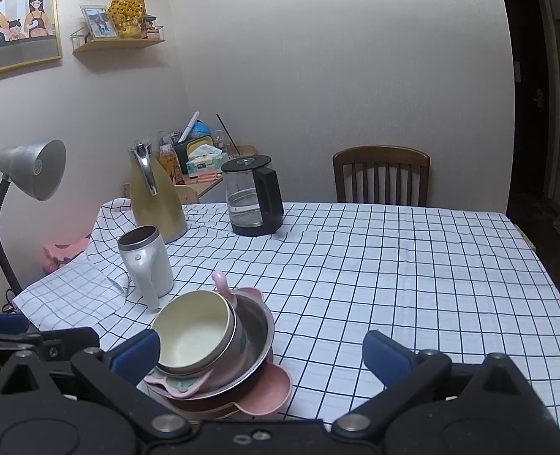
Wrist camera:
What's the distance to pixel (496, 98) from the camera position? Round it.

108 cm

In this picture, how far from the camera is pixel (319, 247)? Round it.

70 cm

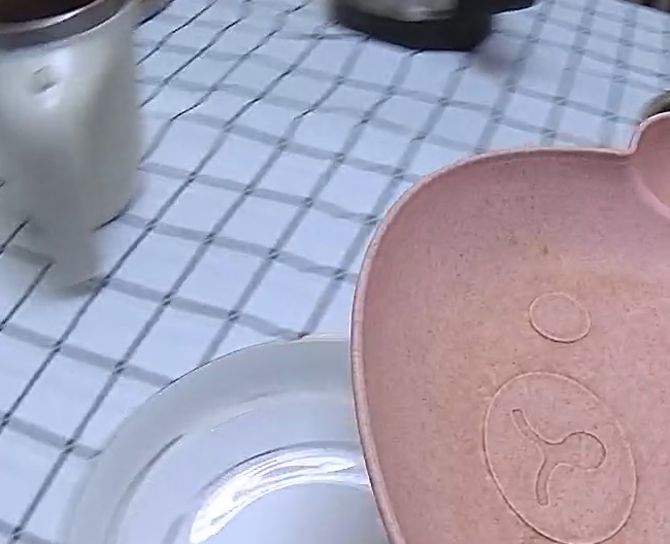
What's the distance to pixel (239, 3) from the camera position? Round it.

63 cm

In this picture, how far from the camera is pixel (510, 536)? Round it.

16 cm

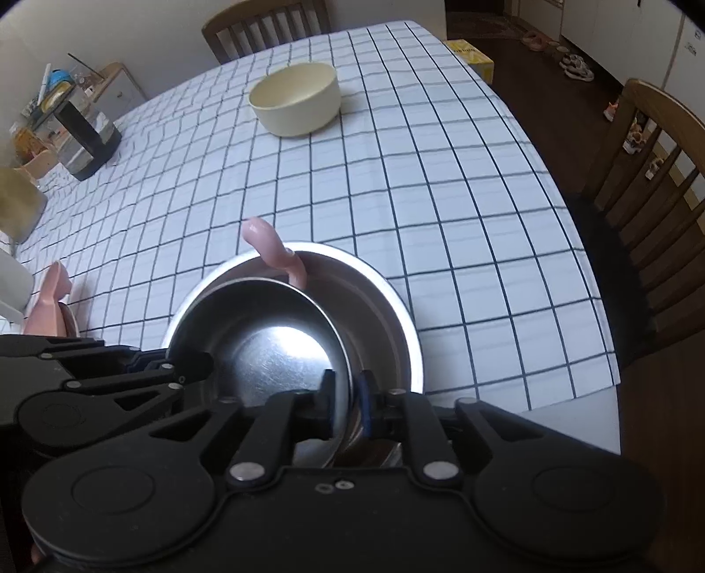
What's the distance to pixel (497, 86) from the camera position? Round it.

142 cm

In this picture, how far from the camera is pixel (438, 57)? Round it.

39 cm

